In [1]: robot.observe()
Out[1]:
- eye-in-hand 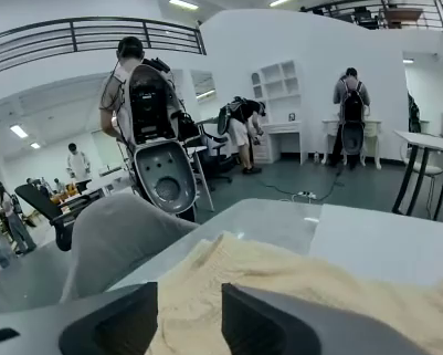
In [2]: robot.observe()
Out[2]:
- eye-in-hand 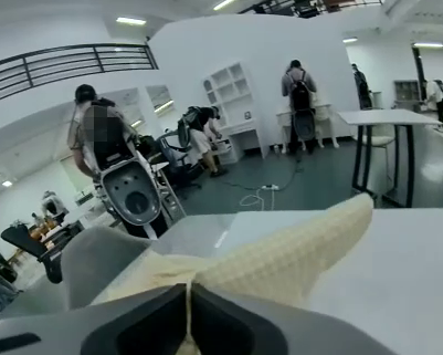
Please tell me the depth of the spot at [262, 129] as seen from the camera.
3.57 metres.
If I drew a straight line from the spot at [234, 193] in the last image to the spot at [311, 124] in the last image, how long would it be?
1.67 metres.
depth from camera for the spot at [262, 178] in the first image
2.80 metres.
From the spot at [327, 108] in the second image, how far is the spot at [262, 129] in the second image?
1.32 metres.
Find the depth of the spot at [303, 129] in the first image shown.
3.20 metres.
